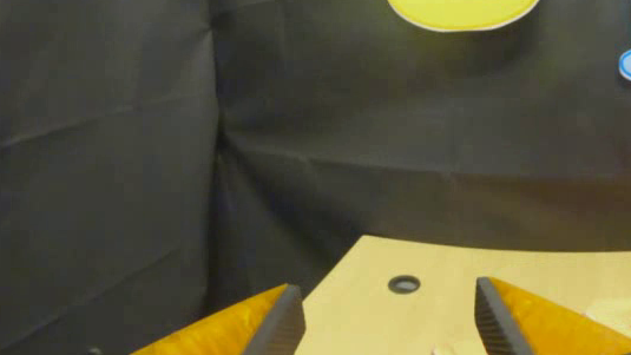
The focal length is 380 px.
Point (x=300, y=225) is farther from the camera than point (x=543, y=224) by 0.358 m.
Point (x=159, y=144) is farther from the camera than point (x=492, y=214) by 0.251 m.
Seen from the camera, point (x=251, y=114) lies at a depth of 0.994 m.
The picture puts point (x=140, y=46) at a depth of 0.884 m.
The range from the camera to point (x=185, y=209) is 0.993 m.
